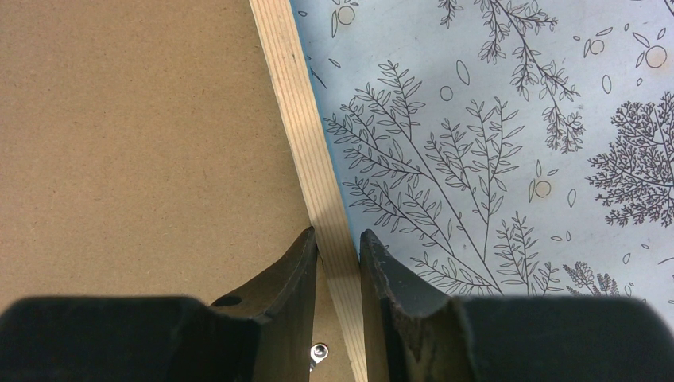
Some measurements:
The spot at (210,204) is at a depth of 0.149 metres.
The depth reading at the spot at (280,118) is 0.144 metres.
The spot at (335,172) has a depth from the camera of 0.156 metres.
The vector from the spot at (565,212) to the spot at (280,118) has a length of 0.136 metres.
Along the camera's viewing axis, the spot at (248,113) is 0.144 metres out.
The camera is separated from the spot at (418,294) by 0.079 metres.
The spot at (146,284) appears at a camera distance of 0.155 metres.
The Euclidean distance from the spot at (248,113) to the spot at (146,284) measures 0.090 metres.
